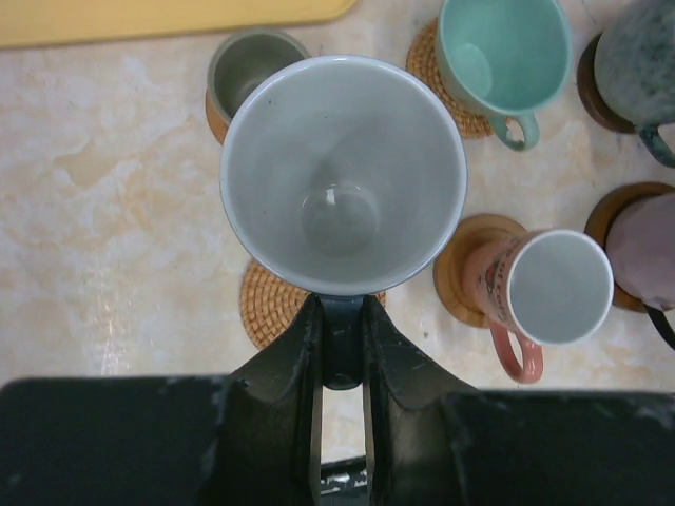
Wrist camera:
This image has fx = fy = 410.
distance camera to pixel <636, 183>: 13.4 inches
pixel <156, 171> distance from viewpoint: 11.6 inches
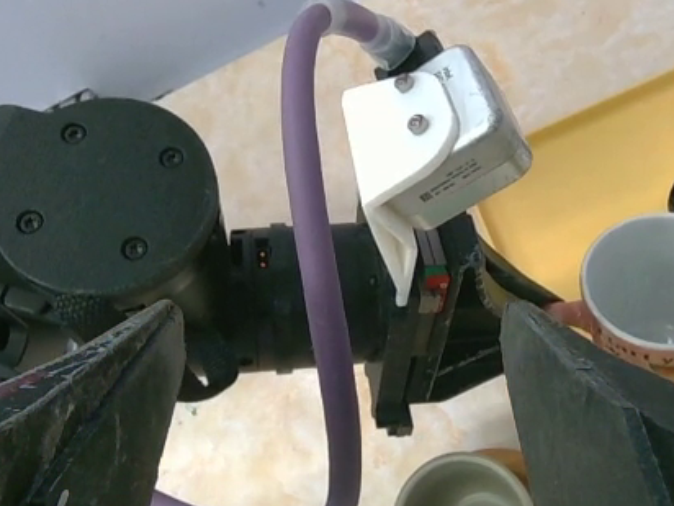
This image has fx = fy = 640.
distance camera to pixel <431, 279>: 8.1 inches
pixel <406, 87> distance from viewpoint: 7.2 inches
